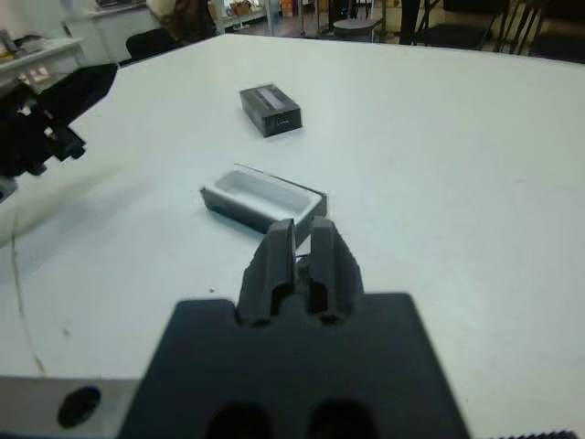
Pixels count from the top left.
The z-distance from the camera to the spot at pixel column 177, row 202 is 26.7 centimetres.
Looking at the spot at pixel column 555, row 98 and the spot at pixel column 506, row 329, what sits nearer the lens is the spot at pixel column 506, row 329.
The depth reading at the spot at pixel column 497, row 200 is 23.3 centimetres.
